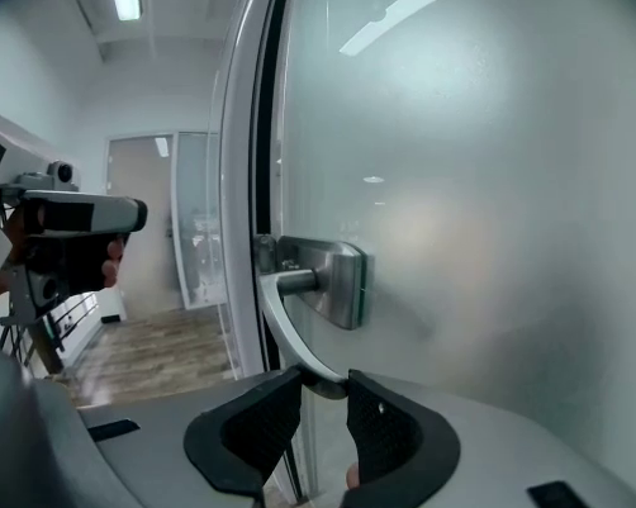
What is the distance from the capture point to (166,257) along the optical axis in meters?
1.997

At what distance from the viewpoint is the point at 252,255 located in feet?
0.865

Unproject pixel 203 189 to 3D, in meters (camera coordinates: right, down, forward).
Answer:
(-1.381, -0.812, 2.109)

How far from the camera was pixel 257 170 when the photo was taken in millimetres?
251

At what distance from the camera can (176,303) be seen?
211.2 cm

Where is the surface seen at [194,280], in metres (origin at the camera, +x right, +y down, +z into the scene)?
(-1.571, 0.307, 2.173)

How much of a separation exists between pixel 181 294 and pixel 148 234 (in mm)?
847

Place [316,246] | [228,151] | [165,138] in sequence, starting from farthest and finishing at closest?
1. [165,138]
2. [228,151]
3. [316,246]

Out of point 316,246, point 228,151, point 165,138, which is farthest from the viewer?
point 165,138

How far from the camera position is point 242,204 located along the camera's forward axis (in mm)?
252

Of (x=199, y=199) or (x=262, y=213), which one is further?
(x=199, y=199)

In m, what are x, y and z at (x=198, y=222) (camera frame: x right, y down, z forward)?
(-1.451, -0.414, 2.126)

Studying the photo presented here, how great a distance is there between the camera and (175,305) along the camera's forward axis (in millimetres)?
2103

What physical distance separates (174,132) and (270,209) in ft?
8.665

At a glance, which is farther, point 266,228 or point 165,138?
point 165,138

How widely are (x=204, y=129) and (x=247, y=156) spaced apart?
2536mm

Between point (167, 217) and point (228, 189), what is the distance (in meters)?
2.410

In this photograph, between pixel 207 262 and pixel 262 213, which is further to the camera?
pixel 207 262

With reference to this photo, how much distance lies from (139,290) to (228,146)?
270.2 cm

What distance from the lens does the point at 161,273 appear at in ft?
6.498

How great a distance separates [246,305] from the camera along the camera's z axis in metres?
0.267

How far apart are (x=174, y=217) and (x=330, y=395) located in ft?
8.549

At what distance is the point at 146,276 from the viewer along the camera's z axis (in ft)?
6.184
